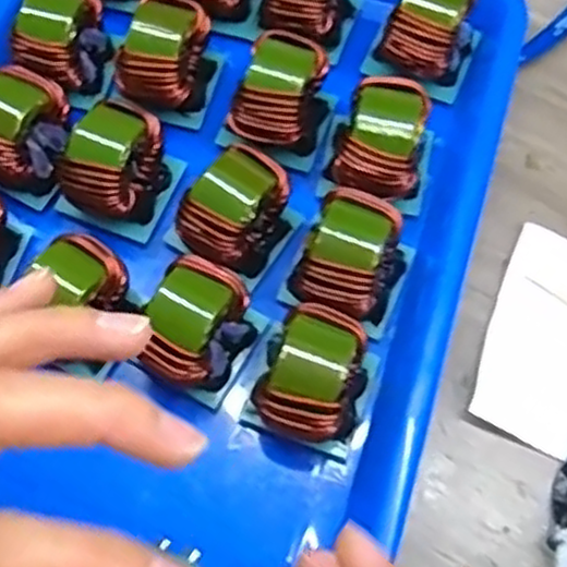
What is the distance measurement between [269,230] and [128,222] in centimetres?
6.4

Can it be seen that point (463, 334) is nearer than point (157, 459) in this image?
No

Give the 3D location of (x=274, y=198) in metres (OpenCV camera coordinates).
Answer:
(-0.004, -0.035, 0.322)

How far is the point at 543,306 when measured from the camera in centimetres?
34.9

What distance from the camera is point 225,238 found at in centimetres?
31.4

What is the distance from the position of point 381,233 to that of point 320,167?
0.070 m

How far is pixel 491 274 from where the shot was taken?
0.354m

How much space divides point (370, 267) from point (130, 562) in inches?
6.88

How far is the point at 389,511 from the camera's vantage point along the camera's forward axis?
0.949ft

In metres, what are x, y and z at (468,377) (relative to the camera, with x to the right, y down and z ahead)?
(0.076, 0.039, 0.336)

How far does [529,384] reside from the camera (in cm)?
33.5

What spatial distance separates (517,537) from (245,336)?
0.130 meters

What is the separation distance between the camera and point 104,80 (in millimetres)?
374

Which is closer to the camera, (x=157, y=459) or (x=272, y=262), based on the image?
(x=157, y=459)

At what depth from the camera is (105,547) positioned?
0.148m

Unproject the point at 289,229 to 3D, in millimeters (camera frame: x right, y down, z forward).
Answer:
(2, -24, 350)

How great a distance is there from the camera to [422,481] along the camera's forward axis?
12.61 inches

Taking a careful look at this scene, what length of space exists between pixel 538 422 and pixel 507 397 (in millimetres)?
16

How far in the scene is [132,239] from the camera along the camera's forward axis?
34.9 centimetres

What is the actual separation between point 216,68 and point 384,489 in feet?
0.704
